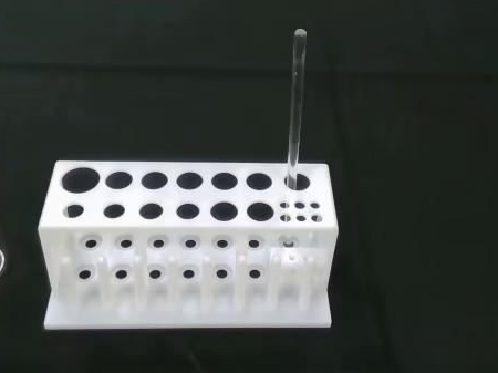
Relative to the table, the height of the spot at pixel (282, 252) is 0.062 m.
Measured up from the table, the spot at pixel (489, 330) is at 0.000 m.
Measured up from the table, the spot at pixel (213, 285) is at 0.032 m.
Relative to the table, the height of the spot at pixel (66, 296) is 0.026 m.
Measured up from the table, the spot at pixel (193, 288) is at 0.028 m.
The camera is 0.499 m above the table.
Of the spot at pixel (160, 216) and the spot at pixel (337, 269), the spot at pixel (337, 269) is lower.
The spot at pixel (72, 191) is 0.080 m above the table.
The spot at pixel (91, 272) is 0.047 m above the table.
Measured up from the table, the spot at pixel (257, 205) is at 0.080 m.
